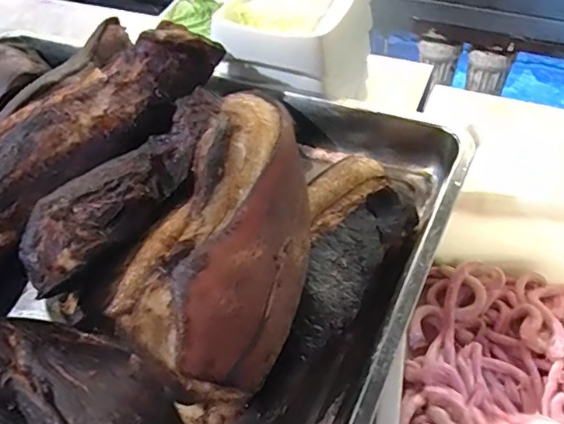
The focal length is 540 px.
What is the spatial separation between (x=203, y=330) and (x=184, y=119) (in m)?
0.20

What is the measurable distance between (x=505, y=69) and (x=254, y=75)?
2.933ft

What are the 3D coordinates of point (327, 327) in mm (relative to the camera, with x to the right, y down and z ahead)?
(31, 80, 370)

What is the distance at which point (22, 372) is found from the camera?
35.3cm

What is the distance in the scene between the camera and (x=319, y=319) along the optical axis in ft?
1.21

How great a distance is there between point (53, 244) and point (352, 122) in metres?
0.29

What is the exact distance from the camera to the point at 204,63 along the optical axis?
18.69 inches

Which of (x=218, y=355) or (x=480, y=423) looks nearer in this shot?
(x=218, y=355)

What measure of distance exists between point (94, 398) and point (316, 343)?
148 millimetres

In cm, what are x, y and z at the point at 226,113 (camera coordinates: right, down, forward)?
(-4.2, -7.4, 40.5)

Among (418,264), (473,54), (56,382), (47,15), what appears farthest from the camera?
(473,54)

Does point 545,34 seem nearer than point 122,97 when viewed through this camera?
No

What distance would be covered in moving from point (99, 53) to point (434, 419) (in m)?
0.47

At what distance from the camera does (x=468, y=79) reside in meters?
1.28

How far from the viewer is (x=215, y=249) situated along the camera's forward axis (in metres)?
0.33

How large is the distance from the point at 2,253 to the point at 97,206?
86mm

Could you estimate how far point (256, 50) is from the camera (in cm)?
54.2

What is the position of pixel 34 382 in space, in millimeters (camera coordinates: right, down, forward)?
(-158, 109, 344)

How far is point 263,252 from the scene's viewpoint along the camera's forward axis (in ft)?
1.11

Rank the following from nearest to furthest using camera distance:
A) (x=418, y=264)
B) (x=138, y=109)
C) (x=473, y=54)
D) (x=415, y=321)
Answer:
(x=418, y=264) < (x=138, y=109) < (x=415, y=321) < (x=473, y=54)

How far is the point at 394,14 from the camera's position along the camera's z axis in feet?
4.04

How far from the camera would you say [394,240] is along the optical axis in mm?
424
